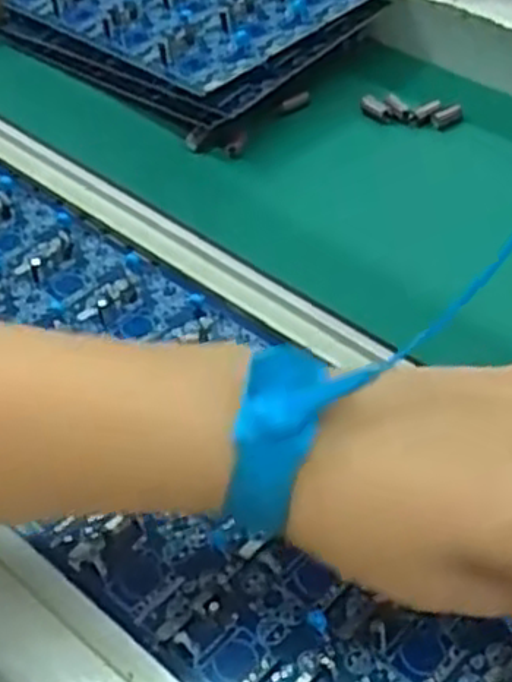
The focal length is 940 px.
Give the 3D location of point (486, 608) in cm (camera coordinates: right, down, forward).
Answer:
(7.4, 8.6, 29.5)

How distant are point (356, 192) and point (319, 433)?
254 mm

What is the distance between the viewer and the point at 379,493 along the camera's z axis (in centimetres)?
27.4

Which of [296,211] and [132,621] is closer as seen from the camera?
[132,621]

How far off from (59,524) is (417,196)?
256 mm

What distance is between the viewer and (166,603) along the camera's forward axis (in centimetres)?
34.8

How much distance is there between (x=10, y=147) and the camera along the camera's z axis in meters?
0.54

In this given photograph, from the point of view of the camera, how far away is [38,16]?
1.886 feet

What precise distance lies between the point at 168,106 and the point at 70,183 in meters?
0.07

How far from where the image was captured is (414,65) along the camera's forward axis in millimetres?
541

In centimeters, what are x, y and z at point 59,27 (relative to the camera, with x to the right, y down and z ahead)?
(-11.4, -18.3, 56.4)

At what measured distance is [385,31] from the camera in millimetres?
541

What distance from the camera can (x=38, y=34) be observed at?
57.5 centimetres

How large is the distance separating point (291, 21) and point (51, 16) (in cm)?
14.8

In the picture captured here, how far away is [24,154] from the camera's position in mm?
537

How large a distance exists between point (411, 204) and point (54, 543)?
0.848ft

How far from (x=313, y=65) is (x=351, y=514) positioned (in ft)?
1.07

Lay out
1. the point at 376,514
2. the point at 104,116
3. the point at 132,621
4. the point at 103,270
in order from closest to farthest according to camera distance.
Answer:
the point at 376,514 → the point at 132,621 → the point at 103,270 → the point at 104,116

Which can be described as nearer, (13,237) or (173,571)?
(173,571)

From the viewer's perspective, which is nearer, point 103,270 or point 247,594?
point 247,594

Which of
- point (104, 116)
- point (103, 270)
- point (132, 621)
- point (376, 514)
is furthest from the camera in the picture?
point (104, 116)

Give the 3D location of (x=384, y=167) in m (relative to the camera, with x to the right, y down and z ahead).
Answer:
(0.070, -0.094, 0.507)

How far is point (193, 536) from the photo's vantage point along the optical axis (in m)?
0.37
